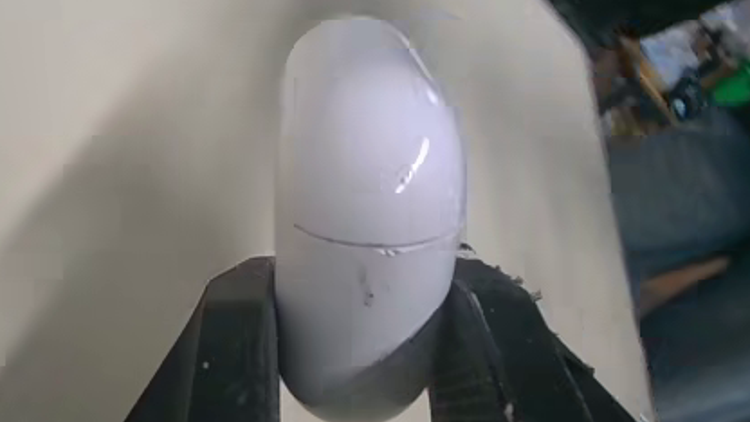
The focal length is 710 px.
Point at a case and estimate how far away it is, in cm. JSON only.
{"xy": [370, 224], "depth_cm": 6.9}
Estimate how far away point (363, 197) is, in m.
0.07
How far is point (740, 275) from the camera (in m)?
0.92
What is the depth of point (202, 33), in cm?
19.2
